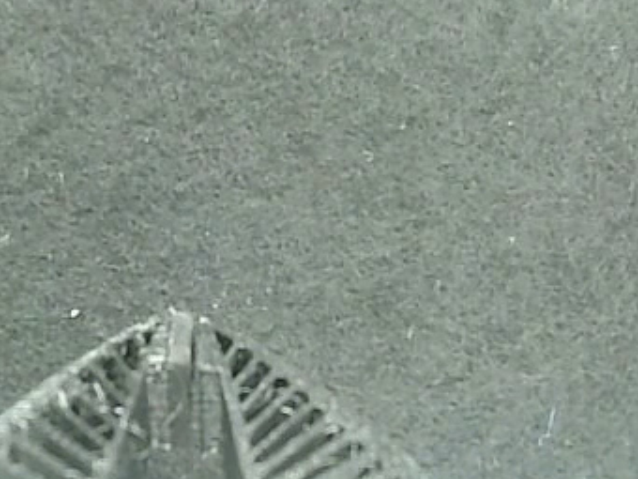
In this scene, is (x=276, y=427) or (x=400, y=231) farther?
(x=400, y=231)

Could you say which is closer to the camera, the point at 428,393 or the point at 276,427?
the point at 276,427

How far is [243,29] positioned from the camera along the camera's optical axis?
0.15 meters

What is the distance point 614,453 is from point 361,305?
1.99 inches

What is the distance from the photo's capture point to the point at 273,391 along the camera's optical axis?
0.11 metres

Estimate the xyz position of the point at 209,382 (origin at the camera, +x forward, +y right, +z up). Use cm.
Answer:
(12.0, -1.5, -2.0)

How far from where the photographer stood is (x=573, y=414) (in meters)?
0.16

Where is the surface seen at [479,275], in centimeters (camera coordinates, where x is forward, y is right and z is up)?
(15.4, 2.8, -0.6)

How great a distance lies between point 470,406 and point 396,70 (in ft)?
0.20

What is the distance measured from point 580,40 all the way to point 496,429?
0.07m

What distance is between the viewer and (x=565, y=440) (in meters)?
0.15

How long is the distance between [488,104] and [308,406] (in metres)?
0.07

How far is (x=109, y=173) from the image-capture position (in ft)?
0.47

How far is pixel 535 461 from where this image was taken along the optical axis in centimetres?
15.4

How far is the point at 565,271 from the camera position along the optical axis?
0.16 meters

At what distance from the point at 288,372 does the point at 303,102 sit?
55 millimetres

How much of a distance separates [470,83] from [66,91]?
7.2cm

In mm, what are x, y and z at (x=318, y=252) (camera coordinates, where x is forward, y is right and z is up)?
(149, 0, -2)

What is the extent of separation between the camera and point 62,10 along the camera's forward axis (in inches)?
5.69

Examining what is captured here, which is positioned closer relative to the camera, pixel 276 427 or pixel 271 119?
pixel 276 427

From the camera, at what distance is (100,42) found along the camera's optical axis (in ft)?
0.48
